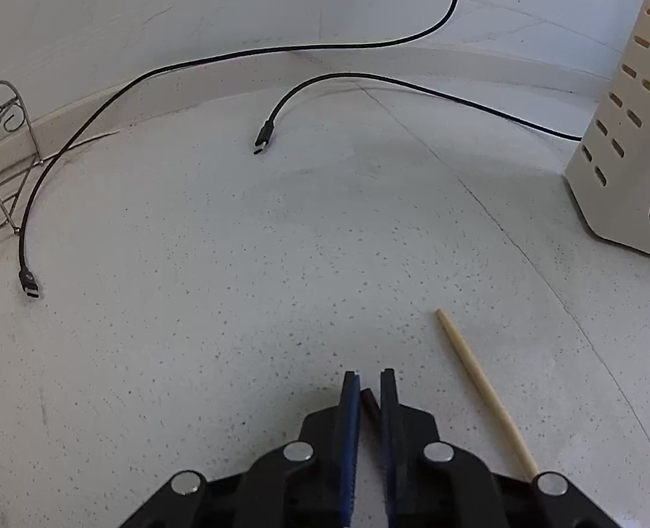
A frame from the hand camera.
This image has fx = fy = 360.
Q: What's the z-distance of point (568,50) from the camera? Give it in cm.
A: The depth is 35.1 centimeters.
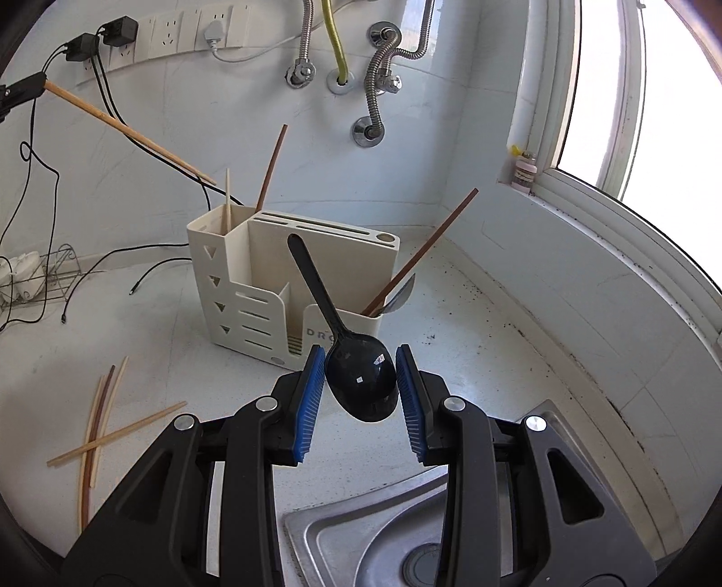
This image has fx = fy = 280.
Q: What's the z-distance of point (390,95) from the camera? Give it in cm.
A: The depth is 44.1 centimeters.
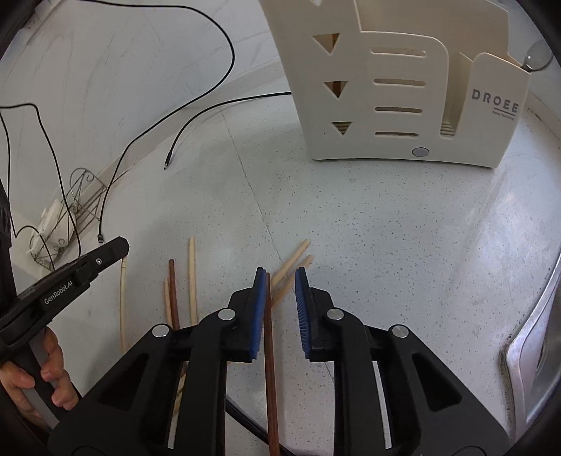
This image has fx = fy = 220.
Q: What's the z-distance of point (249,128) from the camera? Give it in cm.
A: The depth is 26.8 centimeters.
